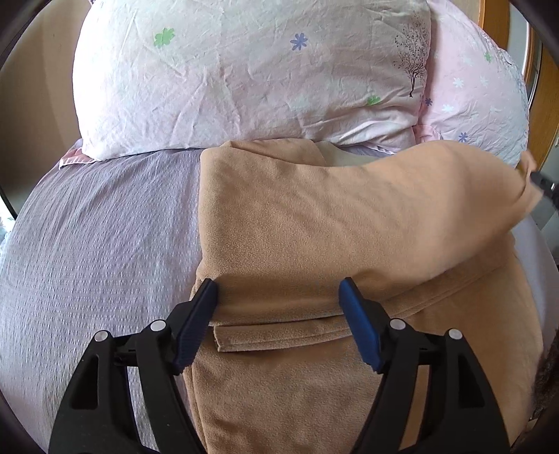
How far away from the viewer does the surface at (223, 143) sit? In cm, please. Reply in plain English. Its depth is about 22 cm.
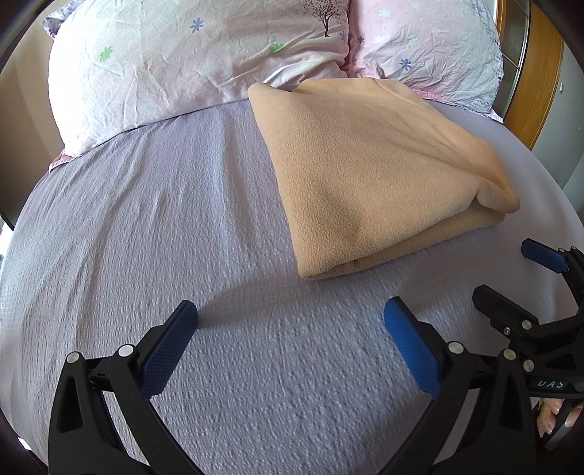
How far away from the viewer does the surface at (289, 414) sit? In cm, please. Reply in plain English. Its depth is about 8 cm.
